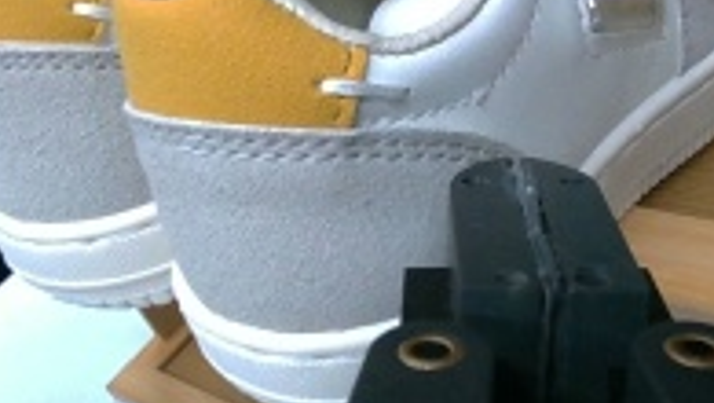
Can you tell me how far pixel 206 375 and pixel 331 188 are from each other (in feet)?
1.07

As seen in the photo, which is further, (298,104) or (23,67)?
(23,67)

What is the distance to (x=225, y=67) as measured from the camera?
10.4 centimetres

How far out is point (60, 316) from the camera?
49.2cm

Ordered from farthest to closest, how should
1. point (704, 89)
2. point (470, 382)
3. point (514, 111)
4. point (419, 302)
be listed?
point (704, 89) → point (514, 111) → point (419, 302) → point (470, 382)

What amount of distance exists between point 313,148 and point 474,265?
0.03 meters

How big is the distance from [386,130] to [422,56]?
0.01m

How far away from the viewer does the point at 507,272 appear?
78 millimetres

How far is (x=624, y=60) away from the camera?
0.13m

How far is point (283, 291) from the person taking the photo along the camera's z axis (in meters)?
0.12

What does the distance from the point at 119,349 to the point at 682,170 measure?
36.8 centimetres

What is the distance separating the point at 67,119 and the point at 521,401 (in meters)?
0.11

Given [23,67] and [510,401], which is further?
[23,67]

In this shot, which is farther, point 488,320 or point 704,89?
point 704,89

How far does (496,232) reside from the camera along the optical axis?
0.09 metres

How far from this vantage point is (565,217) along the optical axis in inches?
3.42

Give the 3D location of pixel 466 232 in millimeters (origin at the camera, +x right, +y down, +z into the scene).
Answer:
(12, 3, 86)

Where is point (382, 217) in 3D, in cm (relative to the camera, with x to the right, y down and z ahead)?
(0.4, 0.2, 10.6)

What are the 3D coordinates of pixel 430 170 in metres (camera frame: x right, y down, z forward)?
(0.010, -0.004, 0.105)

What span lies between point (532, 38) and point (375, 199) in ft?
0.11

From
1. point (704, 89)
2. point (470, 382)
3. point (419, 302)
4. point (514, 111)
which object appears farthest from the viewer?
point (704, 89)

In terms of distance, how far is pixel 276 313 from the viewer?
4.66 inches

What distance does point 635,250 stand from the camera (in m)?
0.13
